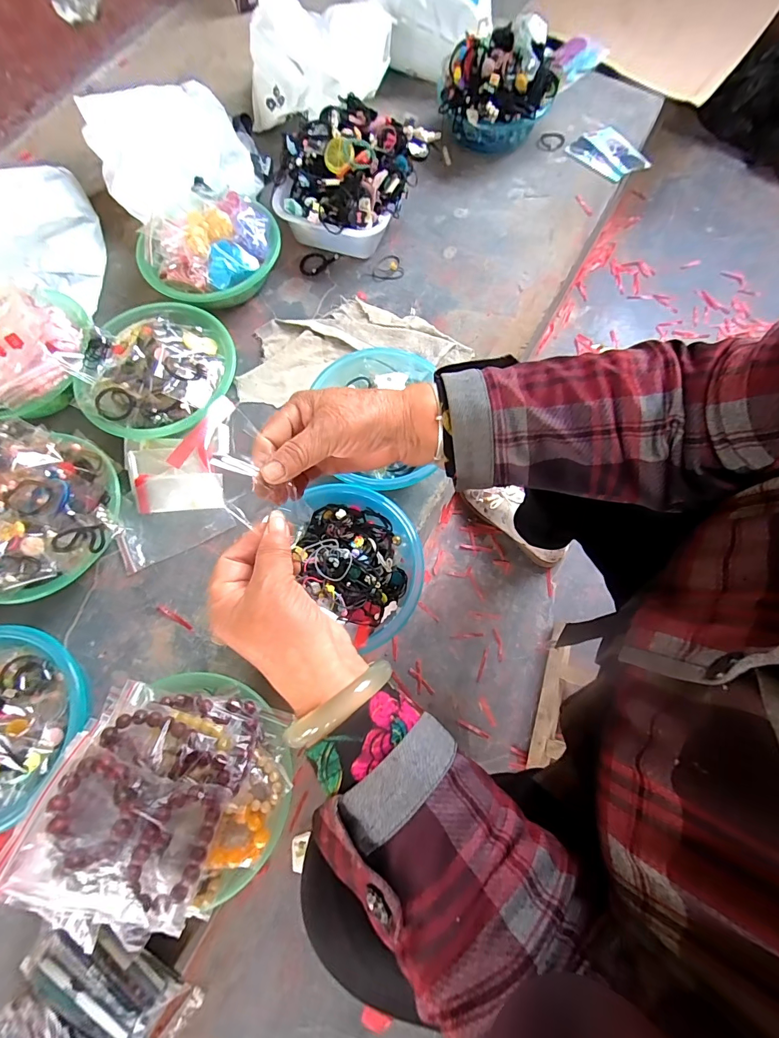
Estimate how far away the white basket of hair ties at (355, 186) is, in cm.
75.5
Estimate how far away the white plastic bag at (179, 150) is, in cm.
79.1
